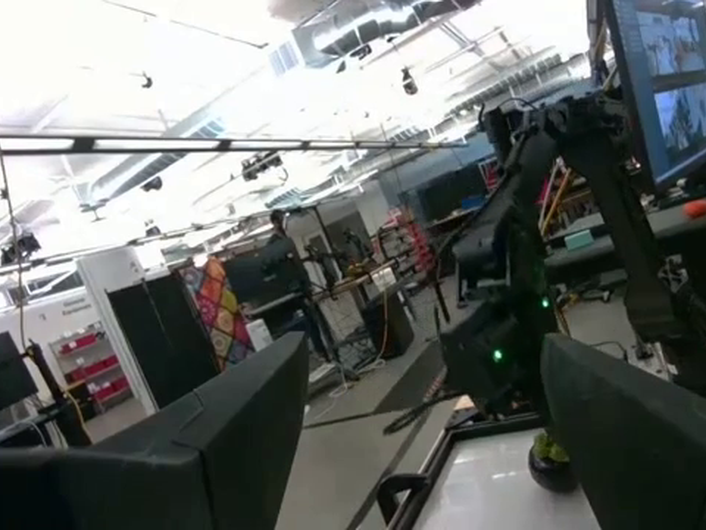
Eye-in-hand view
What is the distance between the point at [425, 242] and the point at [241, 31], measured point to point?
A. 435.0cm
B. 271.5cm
B.
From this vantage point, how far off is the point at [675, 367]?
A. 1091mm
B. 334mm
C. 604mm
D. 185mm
C.
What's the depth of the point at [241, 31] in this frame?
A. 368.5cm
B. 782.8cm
A.
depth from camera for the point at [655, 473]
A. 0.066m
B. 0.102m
A.
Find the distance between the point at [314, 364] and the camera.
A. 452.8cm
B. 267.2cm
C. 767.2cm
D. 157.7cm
A.
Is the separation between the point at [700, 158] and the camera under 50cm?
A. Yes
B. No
B.
